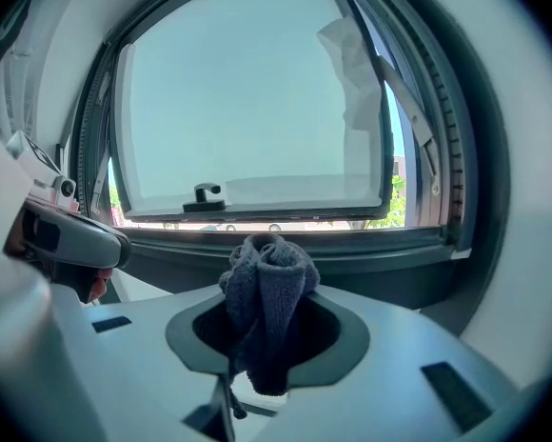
1. Along the viewing direction, how far away is the dark cloth at pixel <272, 281>? A rough figure will do.
0.06 meters
2. How far off is pixel <394, 158> from whoever took this picture? A rough figure will do.
0.20 meters
3. Compute the depth of the black handle at pixel <201, 196> in camera coordinates. A rough figure will do.
0.31 meters
4. What's the depth of pixel <350, 172> in this frame? A rough figure will do.
0.26 meters
